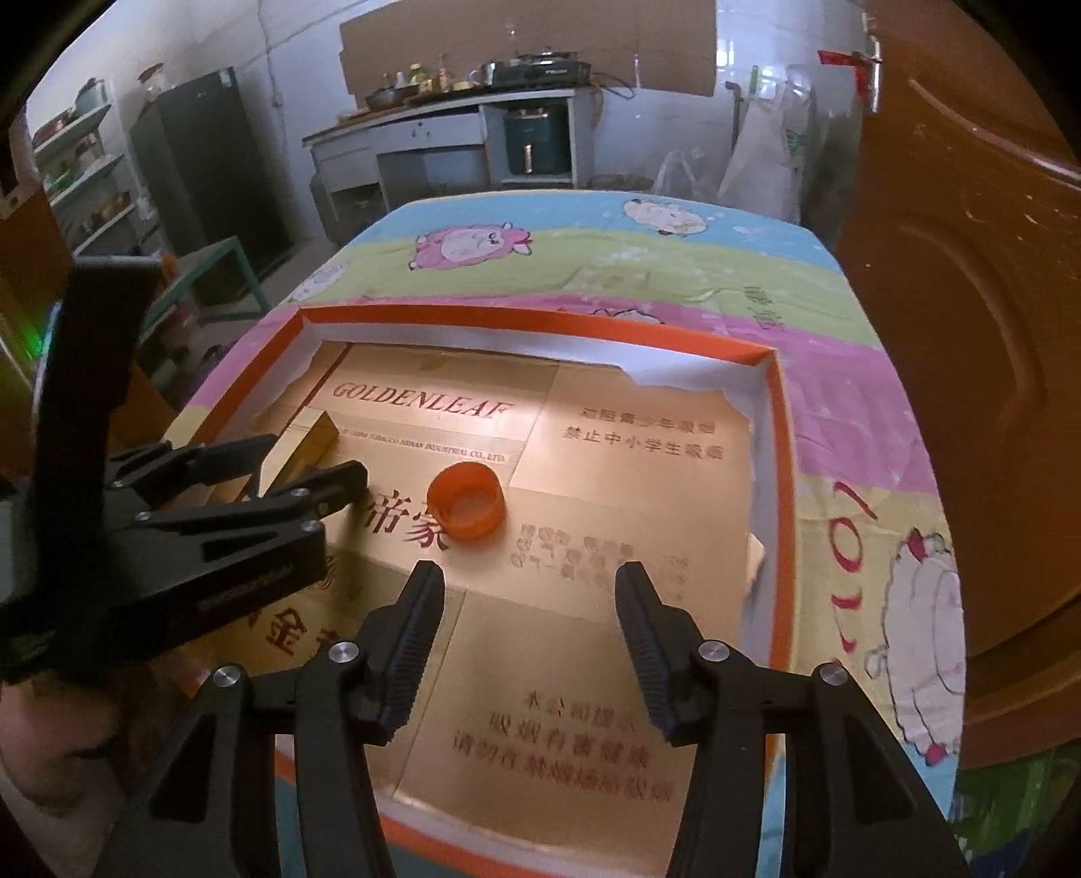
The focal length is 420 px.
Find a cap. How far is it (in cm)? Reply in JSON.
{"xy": [468, 504], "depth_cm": 16.8}
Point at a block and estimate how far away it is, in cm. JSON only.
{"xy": [318, 436], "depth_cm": 19.6}
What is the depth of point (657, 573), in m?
0.148
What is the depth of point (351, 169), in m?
1.359
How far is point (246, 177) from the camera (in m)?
1.632
